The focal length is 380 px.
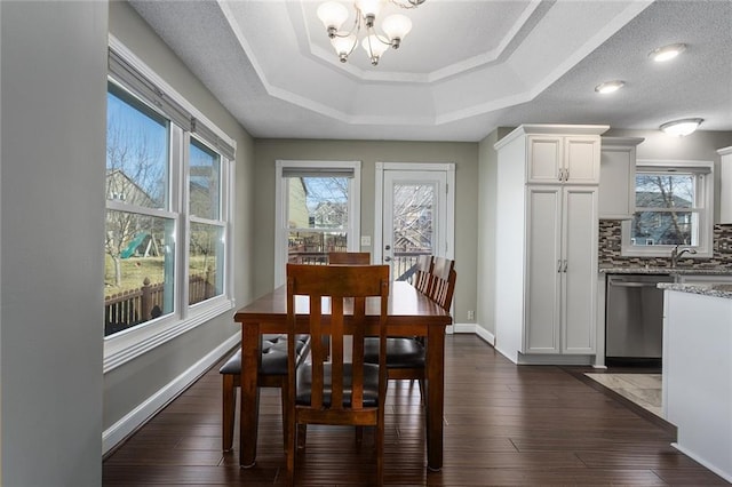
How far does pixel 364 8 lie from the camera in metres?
2.01

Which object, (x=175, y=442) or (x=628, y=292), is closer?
(x=175, y=442)

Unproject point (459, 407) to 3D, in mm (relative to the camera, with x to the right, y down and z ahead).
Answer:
(610, 1074, 2508)

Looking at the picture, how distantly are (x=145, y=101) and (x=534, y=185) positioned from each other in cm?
302

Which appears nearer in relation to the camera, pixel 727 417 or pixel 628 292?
pixel 727 417

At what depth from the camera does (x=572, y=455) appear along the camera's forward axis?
1.96 m

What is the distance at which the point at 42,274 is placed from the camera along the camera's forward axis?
0.97 metres

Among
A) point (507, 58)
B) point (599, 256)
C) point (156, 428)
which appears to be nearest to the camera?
point (156, 428)

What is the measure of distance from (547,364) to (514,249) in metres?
1.07

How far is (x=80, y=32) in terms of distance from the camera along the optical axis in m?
1.09

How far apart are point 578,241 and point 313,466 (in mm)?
2877

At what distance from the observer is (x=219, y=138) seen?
132 inches

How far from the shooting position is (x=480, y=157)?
4535 mm

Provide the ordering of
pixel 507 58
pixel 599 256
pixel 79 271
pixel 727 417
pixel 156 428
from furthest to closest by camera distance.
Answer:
pixel 599 256, pixel 507 58, pixel 156 428, pixel 727 417, pixel 79 271

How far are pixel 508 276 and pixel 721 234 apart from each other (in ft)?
7.86

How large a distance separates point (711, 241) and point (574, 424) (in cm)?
310

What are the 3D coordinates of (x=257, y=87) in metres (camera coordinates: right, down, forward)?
(-0.86, -1.25, 3.06)

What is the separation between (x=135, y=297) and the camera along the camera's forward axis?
7.43 feet

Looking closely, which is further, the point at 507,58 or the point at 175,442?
the point at 507,58

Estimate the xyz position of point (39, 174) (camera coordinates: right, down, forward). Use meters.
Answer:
(-0.81, -0.17, 0.95)

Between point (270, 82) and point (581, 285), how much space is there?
126 inches

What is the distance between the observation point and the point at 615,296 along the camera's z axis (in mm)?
3430

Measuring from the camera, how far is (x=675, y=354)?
2068 millimetres
